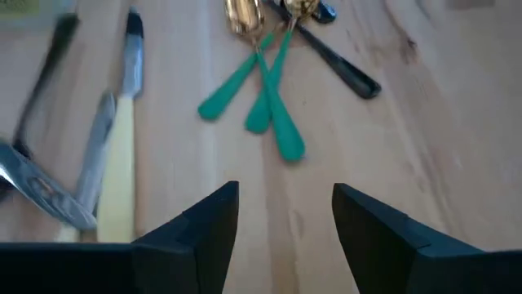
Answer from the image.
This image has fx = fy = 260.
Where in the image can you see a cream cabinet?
not in this picture
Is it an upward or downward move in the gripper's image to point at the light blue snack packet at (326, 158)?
not in the image
Along the gripper's forward direction, how far do the fingertips have left to the green-handled spoons at (265, 102)?
around 11.4 cm
